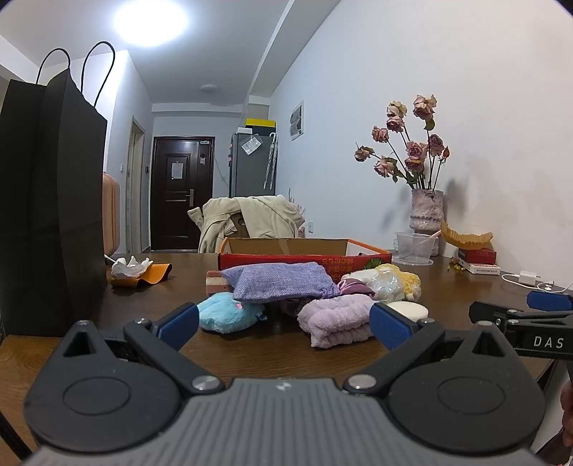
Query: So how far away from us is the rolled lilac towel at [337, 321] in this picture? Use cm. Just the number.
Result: 27.5
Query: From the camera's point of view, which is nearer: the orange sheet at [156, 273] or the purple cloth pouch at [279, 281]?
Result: purple cloth pouch
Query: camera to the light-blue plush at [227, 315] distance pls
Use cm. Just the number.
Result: 29.5
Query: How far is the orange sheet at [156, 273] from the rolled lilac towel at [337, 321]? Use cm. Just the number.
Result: 38.9
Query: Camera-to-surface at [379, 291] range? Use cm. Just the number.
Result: 36.2
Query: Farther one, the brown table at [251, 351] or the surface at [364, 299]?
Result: surface at [364, 299]
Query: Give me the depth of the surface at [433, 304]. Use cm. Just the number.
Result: 40.9
